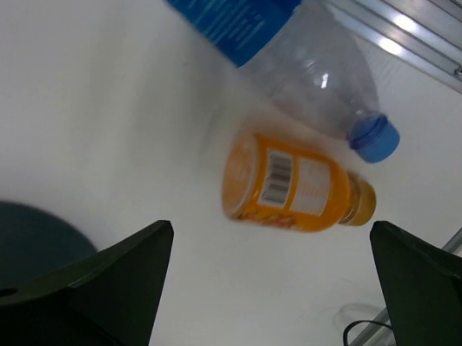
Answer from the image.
What size is the small orange bottle along its longest edge? 12.1 centimeters.
Guess how far the small orange bottle is from the lens. 21.9 centimeters.
Do you know how wide the small orange bottle is? 5.7 centimeters.
